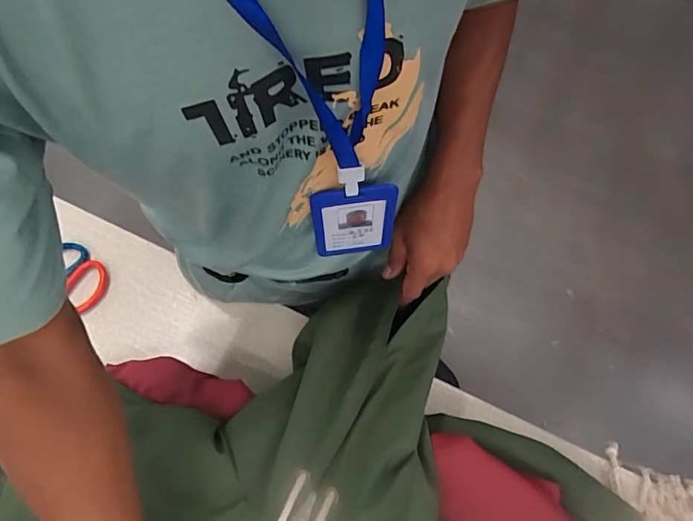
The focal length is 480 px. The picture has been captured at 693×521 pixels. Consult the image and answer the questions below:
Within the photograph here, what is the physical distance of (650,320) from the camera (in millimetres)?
1354

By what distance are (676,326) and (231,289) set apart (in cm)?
133.0

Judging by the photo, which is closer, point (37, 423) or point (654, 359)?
point (37, 423)

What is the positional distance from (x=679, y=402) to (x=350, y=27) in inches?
57.44

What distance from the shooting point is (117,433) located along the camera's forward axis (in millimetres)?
359

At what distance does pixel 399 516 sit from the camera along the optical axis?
426 millimetres

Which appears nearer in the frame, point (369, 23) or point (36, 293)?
point (369, 23)

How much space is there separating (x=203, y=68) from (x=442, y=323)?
38.7 cm

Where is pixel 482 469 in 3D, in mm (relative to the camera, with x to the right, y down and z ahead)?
(135, 206, 472)

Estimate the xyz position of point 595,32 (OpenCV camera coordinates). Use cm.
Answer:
(94.2, -86.3, 180.8)

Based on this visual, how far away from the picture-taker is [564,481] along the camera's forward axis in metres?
0.500

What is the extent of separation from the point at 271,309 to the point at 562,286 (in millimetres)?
1073

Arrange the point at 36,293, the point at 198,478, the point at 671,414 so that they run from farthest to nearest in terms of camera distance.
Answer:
the point at 671,414, the point at 198,478, the point at 36,293

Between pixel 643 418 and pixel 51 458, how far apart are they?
140.9 centimetres

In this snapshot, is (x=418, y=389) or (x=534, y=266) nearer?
(x=418, y=389)

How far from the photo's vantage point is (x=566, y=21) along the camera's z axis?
1.757 metres

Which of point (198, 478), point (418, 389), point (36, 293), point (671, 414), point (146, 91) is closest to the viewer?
point (146, 91)

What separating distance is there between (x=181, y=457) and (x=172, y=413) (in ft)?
0.134

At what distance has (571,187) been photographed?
5.051ft

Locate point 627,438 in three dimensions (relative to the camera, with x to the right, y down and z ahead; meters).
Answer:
(0.744, 0.472, 1.266)

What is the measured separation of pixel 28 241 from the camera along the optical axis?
276 mm

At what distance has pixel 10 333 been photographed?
29.7cm

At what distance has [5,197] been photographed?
25.1 cm
